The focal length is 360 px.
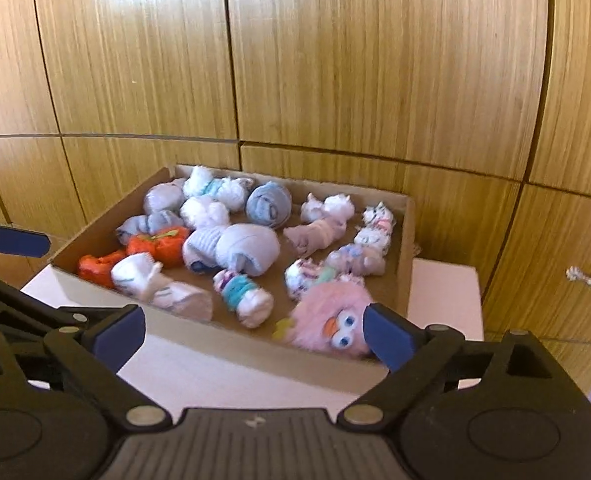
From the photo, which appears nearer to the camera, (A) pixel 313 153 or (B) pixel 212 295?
(B) pixel 212 295

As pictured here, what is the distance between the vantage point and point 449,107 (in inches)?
12.94

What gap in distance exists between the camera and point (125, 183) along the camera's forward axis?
0.520 meters

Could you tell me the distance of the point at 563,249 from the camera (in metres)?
0.370

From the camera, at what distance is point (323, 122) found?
1.250 ft

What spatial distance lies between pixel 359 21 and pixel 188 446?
0.361 m

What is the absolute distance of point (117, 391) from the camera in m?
0.060

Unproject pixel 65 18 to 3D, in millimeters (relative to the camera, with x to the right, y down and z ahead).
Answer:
(-318, -314, 377)

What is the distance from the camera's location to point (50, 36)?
40.0cm

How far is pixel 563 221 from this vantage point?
35.1 centimetres

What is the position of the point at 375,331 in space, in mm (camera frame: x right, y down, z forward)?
(28, 31, 123)

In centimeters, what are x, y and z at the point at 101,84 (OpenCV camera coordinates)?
(-26.5, -21.5, 42.9)

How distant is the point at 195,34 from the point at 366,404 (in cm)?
41.2

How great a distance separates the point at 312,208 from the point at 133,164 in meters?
0.278

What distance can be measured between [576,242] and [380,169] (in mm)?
271

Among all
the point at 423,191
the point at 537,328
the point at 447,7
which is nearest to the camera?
the point at 447,7

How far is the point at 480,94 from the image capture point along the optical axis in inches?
12.25

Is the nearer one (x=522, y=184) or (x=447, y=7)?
(x=447, y=7)

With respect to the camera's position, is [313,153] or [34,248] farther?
[313,153]

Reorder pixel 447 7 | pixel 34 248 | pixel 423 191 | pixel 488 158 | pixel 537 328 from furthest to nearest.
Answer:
pixel 537 328 → pixel 423 191 → pixel 488 158 → pixel 447 7 → pixel 34 248

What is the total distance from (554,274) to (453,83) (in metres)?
0.276

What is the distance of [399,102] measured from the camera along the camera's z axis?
1.127ft

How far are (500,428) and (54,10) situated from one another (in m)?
0.615
